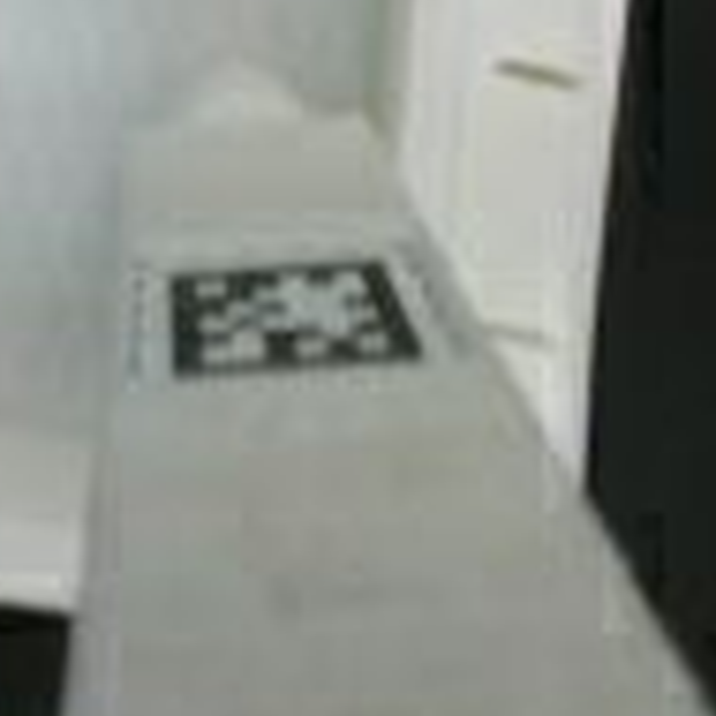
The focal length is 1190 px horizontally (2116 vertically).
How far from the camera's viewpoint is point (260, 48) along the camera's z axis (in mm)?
178

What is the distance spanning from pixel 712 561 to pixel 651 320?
0.025 meters

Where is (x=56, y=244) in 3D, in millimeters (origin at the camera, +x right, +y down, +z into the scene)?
(-46, -10, 177)

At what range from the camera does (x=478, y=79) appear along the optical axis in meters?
0.158

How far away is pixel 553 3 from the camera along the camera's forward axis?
0.158m

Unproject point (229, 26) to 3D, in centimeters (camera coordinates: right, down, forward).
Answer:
(-1.9, -2.8, 17.7)

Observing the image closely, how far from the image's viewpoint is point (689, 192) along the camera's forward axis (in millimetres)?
193

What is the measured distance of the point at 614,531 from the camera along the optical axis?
7.83 inches

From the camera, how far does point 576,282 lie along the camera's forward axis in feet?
0.535

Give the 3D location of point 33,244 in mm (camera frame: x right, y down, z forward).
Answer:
(-49, -10, 177)

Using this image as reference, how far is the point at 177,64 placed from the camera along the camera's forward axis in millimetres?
177

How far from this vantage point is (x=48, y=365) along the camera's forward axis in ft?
0.589

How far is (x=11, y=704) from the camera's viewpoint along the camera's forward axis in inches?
7.39
